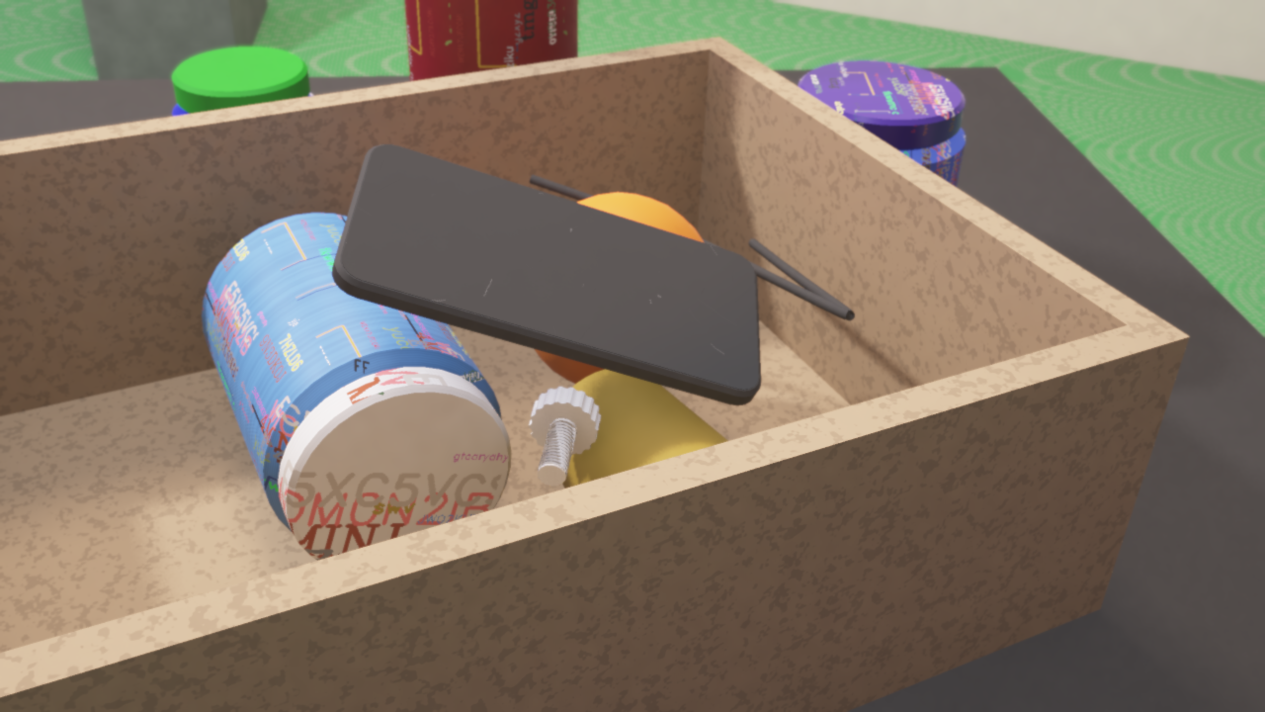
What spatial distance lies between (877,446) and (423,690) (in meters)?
0.141

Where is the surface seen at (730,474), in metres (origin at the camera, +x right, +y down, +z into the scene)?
(0.026, 0.031, 0.332)

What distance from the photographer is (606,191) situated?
0.618 metres

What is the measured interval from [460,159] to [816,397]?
19.6cm

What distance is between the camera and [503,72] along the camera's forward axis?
0.569m

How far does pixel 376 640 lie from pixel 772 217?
1.108 ft

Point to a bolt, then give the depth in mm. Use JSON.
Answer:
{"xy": [562, 430], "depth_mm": 425}

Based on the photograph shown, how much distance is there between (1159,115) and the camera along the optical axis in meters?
2.718

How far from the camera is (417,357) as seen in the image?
43.3 cm

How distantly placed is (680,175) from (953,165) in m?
0.138

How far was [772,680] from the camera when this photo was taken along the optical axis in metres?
0.390

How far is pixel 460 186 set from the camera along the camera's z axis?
444mm

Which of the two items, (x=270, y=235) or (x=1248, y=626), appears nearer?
(x=1248, y=626)

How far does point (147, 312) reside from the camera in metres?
0.542

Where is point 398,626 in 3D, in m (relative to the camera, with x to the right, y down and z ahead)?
(-0.057, 0.066, 0.305)

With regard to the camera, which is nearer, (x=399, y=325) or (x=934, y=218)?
(x=399, y=325)

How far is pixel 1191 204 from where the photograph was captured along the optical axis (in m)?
2.354

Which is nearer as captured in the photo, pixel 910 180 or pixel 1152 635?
pixel 1152 635
